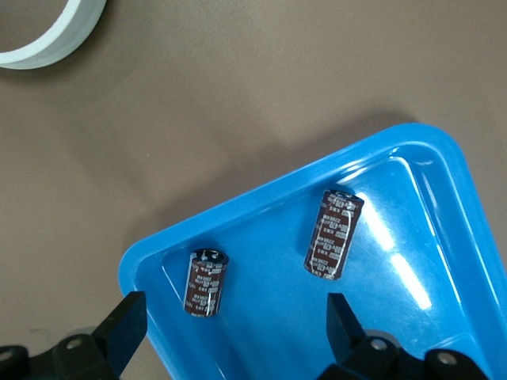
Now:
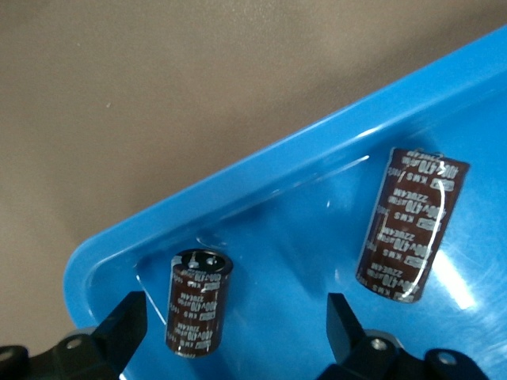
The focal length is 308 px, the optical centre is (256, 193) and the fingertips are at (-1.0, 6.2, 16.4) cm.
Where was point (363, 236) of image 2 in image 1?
[308, 241]
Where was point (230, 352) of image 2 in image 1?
[226, 313]
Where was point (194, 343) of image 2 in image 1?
[204, 308]
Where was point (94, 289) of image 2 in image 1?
[138, 273]
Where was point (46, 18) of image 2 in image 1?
[111, 99]
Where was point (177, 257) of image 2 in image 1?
[193, 253]
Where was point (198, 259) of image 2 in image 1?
[207, 254]
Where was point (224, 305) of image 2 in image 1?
[223, 283]
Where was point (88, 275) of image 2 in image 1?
[136, 264]
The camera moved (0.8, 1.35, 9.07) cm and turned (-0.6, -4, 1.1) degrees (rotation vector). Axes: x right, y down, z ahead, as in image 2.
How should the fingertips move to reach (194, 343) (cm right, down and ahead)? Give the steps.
Match in image 1: (204, 308)
Lens distortion: small
Without the rotation = (204, 308) rotated by (0.6, 4, -1.1) degrees = (228, 304)
Disparity in y = 304 - 343 = -39 px
Pixels from centre = 304 - 193 = 111 px
Depth = (focal length * move down - pixels from centre * move ahead) / disparity = (308 * 1.35 - 111 * 9.07) / (-39) = (415.8 - 1006.77) / (-39) = -590.97 / (-39) = 15.2 cm
Right of the camera = (x - centre x) * depth / focal length = (194 - 256) * 15.2 / 308 = -3.1 cm
Down from the camera = (y - centre y) * depth / focal length = (343 - 193) * 15.2 / 308 = 7.4 cm
Offset = (right, down, depth) - fingertips = (-3.1, 7.4, 15.2) - (-1.0, 6.2, 16.4) = (-2.1, 1.2, -1.2) cm
Between the fingers? maybe
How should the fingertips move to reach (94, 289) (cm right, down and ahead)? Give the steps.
Match in image 1: (138, 273)
Lens distortion: small
Without the rotation = (138, 273) rotated by (0.6, 4, -1.1) degrees = (164, 270)
Disparity in x = 164 - 94 = 70 px
Pixels from centre = 164 - 256 = -92 px
Depth = (focal length * move right - pixels from centre * move ahead) / disparity = (308 * 0.8 - (-92) * 9.07) / 70 = (246.4 - (-834.44)) / 70 = 1080.84 / 70 = 15.4 cm
Right of the camera = (x - centre x) * depth / focal length = (94 - 256) * 15.4 / 308 = -8.1 cm
Down from the camera = (y - centre y) * depth / focal length = (289 - 193) * 15.4 / 308 = 4.8 cm
Offset = (right, down, depth) - fingertips = (-8.1, 4.8, 15.4) - (-1.0, 6.2, 16.4) = (-7.1, -1.4, -1.0) cm
Between the fingers? no
